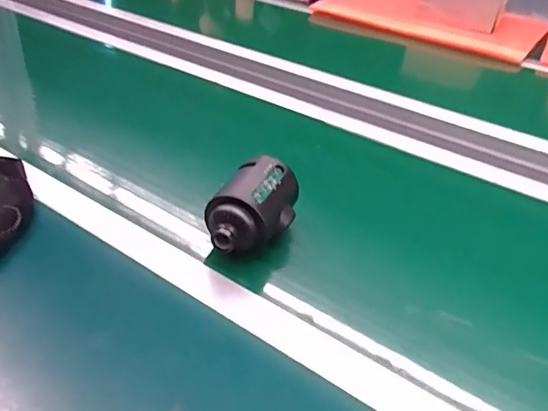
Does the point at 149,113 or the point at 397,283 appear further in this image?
the point at 149,113

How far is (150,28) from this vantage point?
47.18 inches

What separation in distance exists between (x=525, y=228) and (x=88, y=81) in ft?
3.495

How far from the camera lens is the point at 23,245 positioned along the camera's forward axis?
0.523 meters

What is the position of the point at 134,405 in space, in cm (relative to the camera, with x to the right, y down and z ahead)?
(-11.8, 16.9, 41.2)

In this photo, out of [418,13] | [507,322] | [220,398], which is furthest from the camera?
[418,13]

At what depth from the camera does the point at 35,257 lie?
1.697ft

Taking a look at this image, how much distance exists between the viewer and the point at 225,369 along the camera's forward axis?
0.424 metres

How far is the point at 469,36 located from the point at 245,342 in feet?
3.506

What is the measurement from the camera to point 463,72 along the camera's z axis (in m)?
1.325

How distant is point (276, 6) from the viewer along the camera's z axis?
1454 mm

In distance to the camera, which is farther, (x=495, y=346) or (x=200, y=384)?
(x=495, y=346)

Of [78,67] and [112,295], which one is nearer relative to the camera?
[112,295]

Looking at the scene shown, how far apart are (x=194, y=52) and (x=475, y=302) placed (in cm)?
77.6

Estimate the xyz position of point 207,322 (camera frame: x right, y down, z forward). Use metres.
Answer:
(-0.063, 0.110, 0.462)

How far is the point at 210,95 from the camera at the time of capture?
40.34 inches

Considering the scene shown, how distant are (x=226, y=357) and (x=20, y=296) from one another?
22.8cm

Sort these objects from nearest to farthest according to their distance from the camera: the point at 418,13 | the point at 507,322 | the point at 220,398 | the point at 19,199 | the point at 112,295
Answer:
the point at 220,398, the point at 112,295, the point at 19,199, the point at 507,322, the point at 418,13

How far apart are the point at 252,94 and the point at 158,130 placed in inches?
16.06

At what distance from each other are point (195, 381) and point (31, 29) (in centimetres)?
117.6

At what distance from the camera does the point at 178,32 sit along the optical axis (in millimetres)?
1153

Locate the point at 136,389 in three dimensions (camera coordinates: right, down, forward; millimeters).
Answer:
(-119, 160, 423)

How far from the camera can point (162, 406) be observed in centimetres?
40.6
